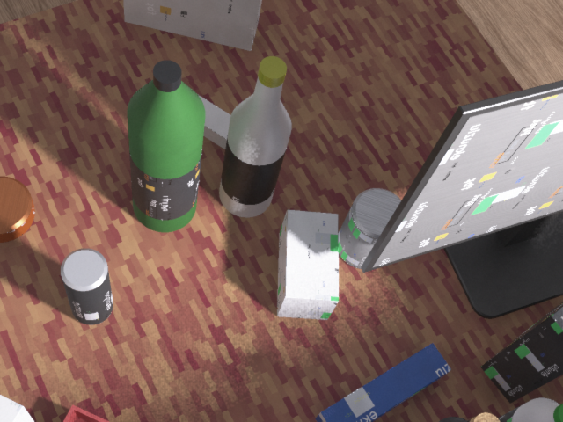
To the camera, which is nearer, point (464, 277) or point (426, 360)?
point (426, 360)

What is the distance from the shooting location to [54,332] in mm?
1003

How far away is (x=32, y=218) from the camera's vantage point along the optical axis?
3.466 ft

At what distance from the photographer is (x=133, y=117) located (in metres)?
0.877

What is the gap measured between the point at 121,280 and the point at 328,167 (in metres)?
0.343

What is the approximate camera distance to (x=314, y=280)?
1.001 m

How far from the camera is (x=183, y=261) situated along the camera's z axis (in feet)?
3.510

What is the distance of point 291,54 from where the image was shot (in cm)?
124.8

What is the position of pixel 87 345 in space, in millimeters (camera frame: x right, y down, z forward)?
(-246, 171, 1002)

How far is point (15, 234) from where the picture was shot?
40.75 inches

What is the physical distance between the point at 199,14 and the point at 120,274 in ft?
1.352

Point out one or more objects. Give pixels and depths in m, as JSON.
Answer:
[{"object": "can", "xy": [365, 224], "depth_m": 1.009}, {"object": "bottle", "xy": [165, 149], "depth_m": 0.885}]

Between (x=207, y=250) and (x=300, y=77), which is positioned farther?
(x=300, y=77)

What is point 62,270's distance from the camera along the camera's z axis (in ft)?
2.961

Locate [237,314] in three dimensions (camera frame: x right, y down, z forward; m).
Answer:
(-0.059, 0.137, 1.048)

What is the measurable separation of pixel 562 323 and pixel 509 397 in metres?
0.209

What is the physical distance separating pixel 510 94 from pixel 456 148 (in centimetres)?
7.0

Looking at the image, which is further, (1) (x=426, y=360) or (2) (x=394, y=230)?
(1) (x=426, y=360)
